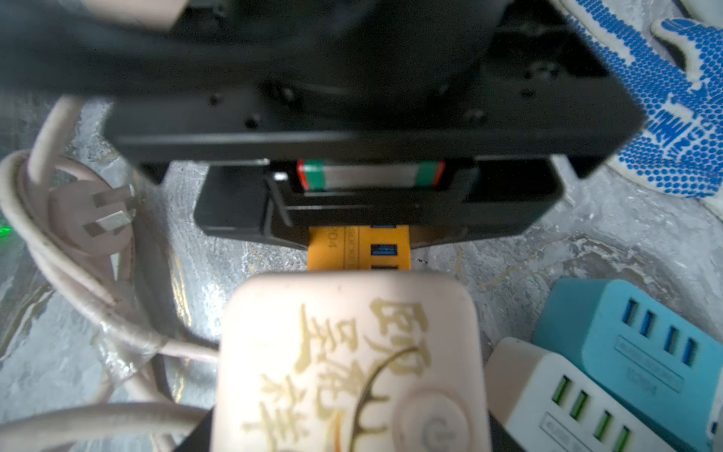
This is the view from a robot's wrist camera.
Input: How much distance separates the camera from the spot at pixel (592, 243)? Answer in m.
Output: 0.166 m
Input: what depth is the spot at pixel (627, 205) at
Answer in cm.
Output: 17.4 cm
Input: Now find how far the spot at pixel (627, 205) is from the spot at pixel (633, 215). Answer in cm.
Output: 0.7 cm
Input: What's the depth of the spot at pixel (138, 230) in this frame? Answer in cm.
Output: 14.4 cm
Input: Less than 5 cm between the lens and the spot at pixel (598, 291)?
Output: no
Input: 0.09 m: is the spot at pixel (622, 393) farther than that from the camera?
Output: yes
